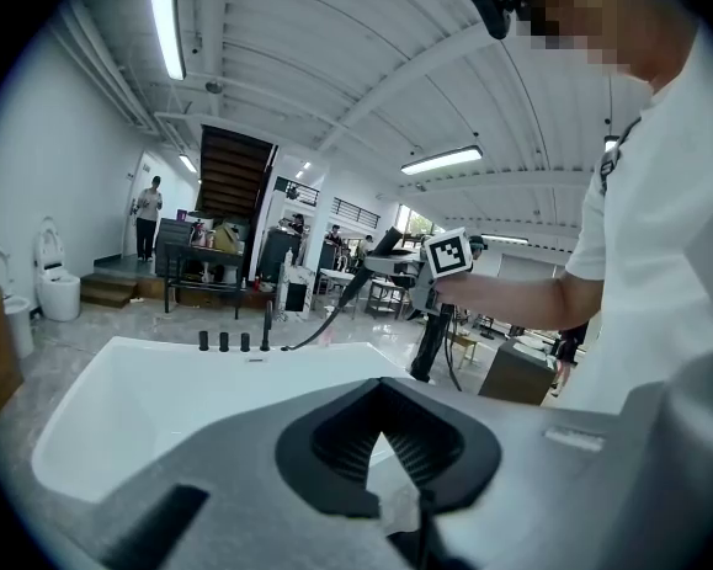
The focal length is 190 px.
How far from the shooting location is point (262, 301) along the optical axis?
9.481 feet

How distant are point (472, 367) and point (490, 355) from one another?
104.4 centimetres

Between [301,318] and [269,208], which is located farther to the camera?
[269,208]

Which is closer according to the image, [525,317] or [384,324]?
[525,317]

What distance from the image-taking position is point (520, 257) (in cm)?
403.7

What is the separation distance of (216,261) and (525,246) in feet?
21.58

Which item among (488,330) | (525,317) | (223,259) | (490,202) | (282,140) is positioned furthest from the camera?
(488,330)

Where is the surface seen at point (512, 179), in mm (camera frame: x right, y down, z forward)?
(2166, -1530, 1912)

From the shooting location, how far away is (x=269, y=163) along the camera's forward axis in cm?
326.2

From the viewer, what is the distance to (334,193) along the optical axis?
3132 mm

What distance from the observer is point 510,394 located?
1.02 meters

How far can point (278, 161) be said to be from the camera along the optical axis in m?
2.92

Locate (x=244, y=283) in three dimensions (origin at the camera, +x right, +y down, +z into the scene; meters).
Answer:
(-1.787, -0.027, 2.764)

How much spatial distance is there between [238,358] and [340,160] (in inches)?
135.01

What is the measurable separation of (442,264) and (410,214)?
5.76 metres

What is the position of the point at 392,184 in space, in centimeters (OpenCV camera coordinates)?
(74.8, -220.8, 373.3)

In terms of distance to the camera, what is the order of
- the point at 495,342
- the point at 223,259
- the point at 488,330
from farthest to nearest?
1. the point at 488,330
2. the point at 495,342
3. the point at 223,259

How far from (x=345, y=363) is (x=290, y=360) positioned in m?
0.30

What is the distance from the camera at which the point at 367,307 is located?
13.658ft

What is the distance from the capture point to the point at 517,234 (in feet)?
11.95

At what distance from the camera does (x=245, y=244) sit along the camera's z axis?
344.3cm

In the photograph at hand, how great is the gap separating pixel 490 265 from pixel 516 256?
2.557ft

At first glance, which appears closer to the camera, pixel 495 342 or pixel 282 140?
pixel 282 140
